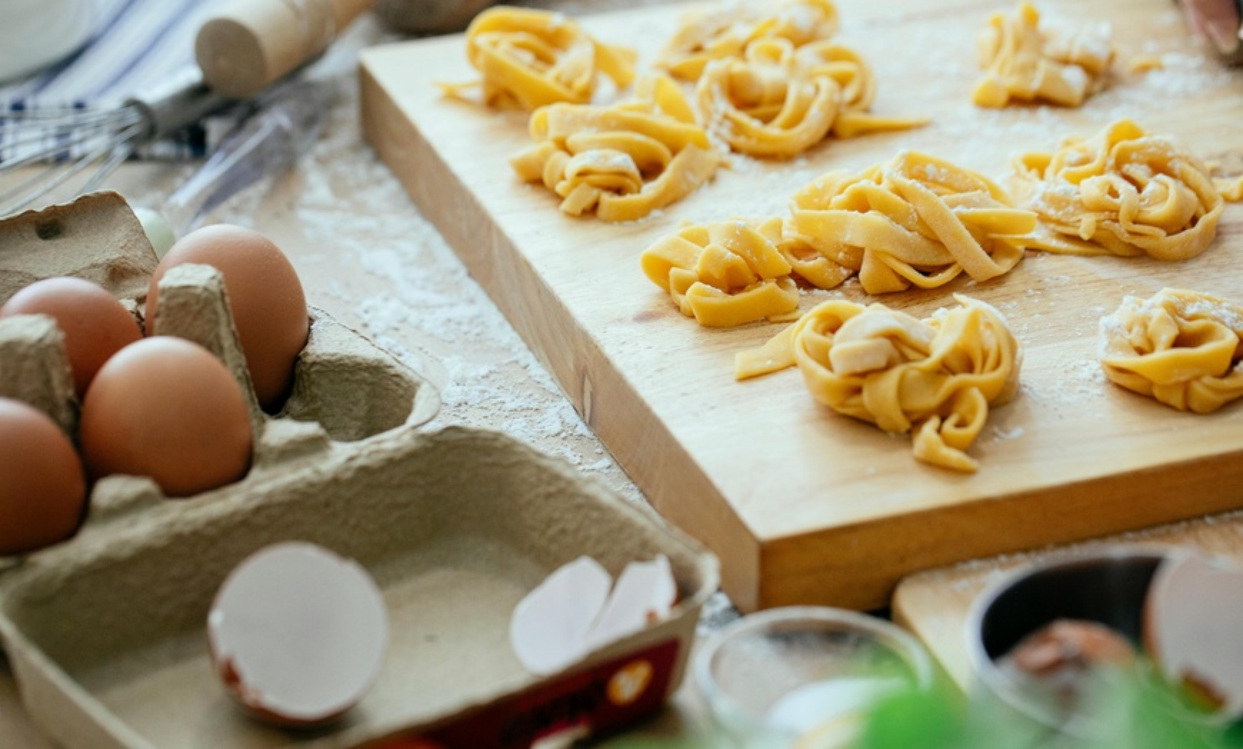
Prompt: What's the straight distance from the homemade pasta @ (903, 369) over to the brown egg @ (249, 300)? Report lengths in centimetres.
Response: 18.6cm

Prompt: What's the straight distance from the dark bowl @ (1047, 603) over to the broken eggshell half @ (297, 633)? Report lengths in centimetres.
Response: 17.7cm

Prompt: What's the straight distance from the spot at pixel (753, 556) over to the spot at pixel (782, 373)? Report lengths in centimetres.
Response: 8.4cm

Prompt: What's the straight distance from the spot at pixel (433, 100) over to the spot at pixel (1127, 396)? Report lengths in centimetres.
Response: 34.3cm

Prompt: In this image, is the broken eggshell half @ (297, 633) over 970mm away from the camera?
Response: No

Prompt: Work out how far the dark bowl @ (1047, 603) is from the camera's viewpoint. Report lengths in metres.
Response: 0.494m

